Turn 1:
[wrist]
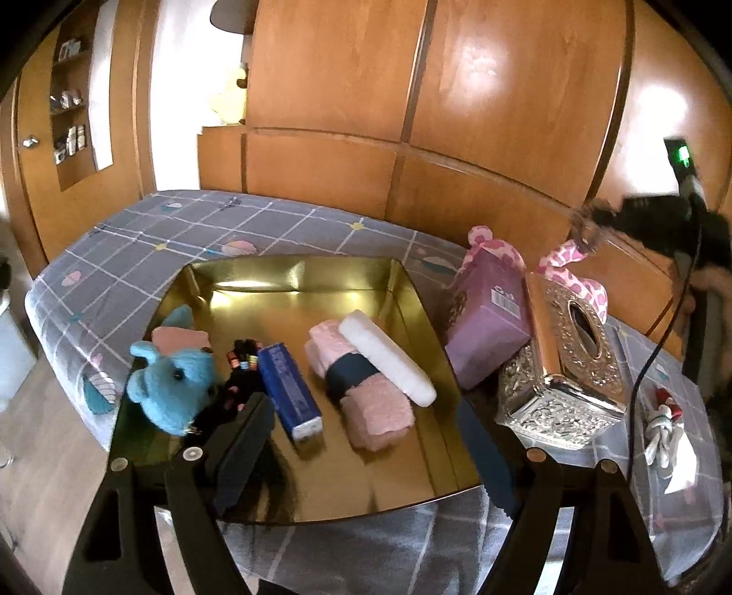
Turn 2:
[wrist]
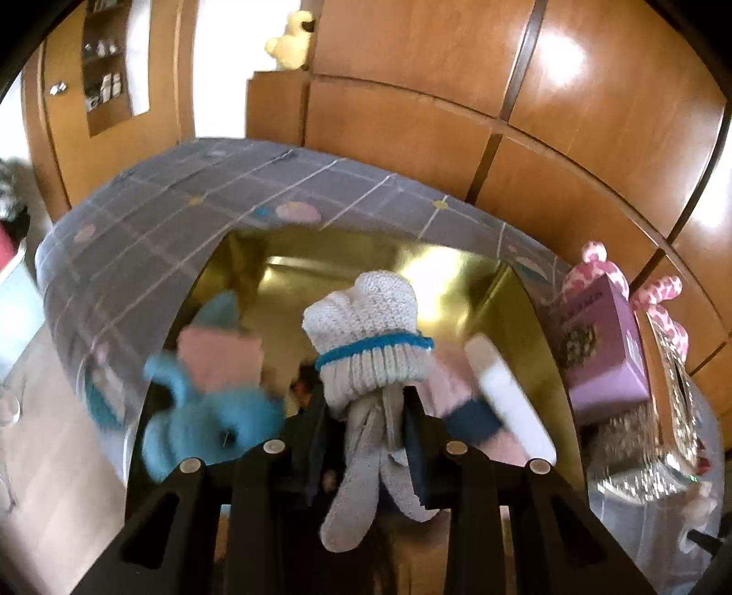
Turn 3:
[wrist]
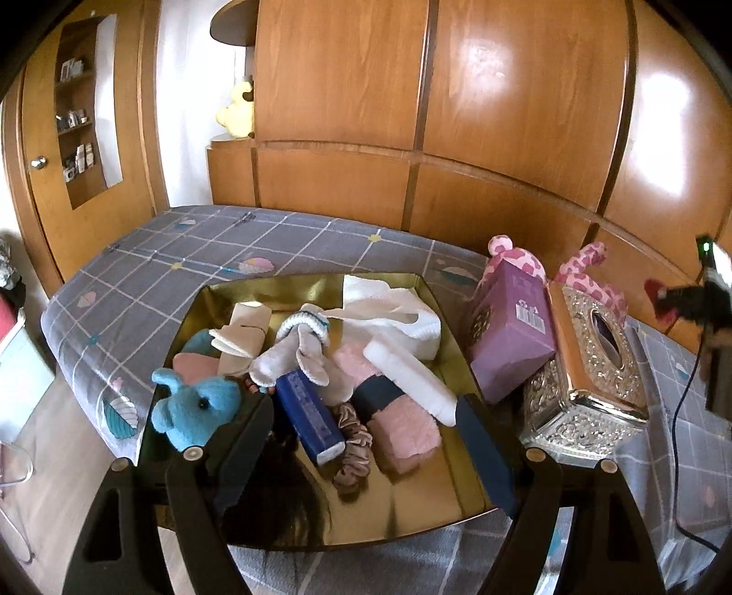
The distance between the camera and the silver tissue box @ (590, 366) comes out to 17.1 centimetres.
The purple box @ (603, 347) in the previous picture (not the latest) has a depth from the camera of 15.4 centimetres.
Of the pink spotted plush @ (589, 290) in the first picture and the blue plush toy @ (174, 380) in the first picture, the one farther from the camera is the pink spotted plush.
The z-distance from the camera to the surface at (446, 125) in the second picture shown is 37.7 centimetres.
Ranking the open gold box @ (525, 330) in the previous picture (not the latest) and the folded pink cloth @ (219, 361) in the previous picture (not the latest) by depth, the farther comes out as the open gold box.
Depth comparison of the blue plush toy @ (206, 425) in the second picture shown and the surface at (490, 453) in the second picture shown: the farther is the surface at (490, 453) in the second picture shown.
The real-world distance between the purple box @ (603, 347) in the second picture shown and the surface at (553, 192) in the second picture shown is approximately 34.1 centimetres.
